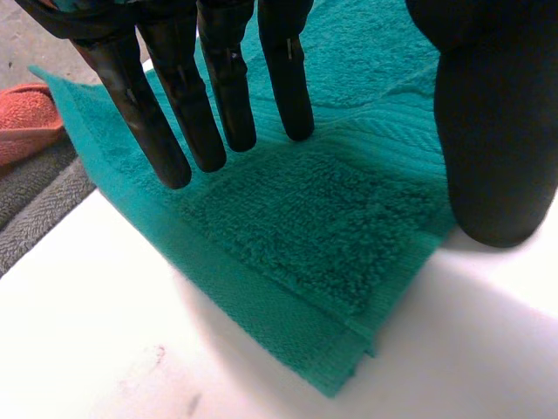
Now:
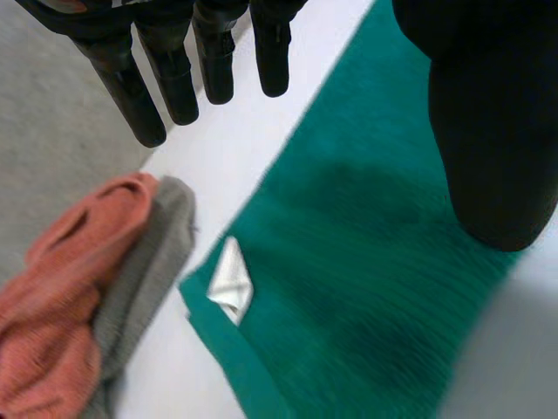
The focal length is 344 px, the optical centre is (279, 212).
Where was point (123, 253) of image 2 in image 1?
[16, 157]
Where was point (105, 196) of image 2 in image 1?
[16, 93]
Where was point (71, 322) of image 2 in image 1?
out of view
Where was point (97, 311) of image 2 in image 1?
out of view
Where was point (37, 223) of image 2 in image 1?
out of view
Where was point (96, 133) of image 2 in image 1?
[32, 55]
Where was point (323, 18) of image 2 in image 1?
out of view
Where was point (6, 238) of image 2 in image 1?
out of view
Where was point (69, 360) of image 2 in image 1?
out of view
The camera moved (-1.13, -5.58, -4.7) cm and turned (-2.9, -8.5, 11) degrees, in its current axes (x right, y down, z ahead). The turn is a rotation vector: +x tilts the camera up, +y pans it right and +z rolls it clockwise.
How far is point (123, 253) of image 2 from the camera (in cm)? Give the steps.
Match in image 1: (16, 157)
Lens distortion: small
Without the rotation = (16, 157) rotated by (2.9, 8.5, -11) degrees = (81, 187)
Disparity in y = 187 - 253 = -66 px
Pixels from centre = 187 - 212 = -25 px
Depth = (focal length × move down - pixels from centre × move ahead) / disparity = (344 × (-5.58) - (-25) × (-4.7)) / (-66) = (-1919.52 - 117.5) / (-66) = -2037.02 / (-66) = 30.9 cm
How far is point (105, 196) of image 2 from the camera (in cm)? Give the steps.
Match in image 1: (16, 93)
Lens distortion: small
Without the rotation = (16, 93) rotated by (2.9, 8.5, -11) degrees = (69, 130)
Disparity in y = 130 - 196 = -66 px
Pixels from centre = 130 - 212 = -82 px
Depth = (focal length × move down - pixels from centre × move ahead) / disparity = (344 × (-5.58) - (-82) × (-4.7)) / (-66) = (-1919.52 - 385.4) / (-66) = -2304.92 / (-66) = 34.9 cm
